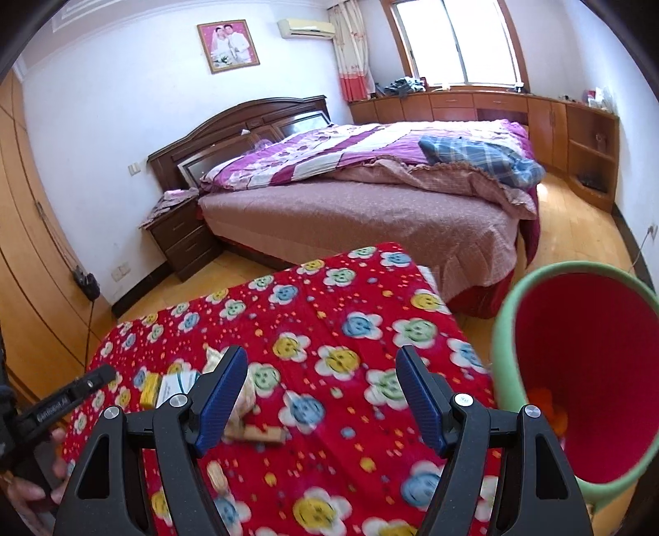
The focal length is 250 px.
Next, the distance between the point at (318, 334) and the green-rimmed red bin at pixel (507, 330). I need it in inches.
approx. 6.8 inches
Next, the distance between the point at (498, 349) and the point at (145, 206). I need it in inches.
approx. 88.1 inches
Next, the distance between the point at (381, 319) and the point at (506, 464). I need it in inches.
approx. 7.5 inches
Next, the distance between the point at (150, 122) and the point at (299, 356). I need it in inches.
approx. 89.2 inches
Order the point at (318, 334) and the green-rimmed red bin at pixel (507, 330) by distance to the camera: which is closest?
the green-rimmed red bin at pixel (507, 330)
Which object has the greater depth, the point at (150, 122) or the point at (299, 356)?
the point at (150, 122)
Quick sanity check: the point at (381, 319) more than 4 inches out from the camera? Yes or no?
yes
